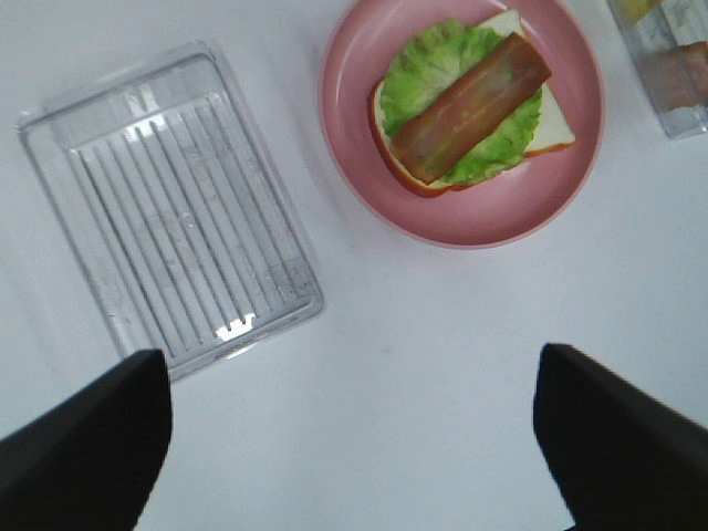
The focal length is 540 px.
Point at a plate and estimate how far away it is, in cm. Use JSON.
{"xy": [502, 209], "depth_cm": 41.4}
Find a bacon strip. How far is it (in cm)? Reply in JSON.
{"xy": [476, 104], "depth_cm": 38.7}
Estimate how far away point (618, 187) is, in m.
0.433
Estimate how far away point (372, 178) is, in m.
0.406
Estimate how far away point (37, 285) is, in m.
0.391
